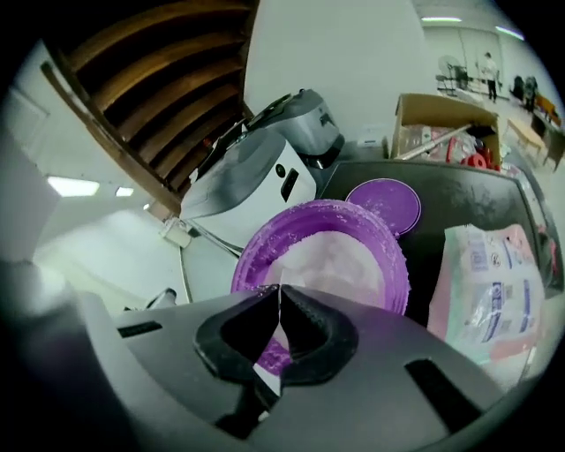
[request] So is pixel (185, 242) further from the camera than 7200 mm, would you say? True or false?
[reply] False
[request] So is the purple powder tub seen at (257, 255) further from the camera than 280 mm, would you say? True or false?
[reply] False
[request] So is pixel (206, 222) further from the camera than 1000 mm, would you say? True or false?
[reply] False
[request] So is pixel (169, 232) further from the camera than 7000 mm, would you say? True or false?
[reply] False
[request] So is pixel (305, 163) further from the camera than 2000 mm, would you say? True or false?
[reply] False
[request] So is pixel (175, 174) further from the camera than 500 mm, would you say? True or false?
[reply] True
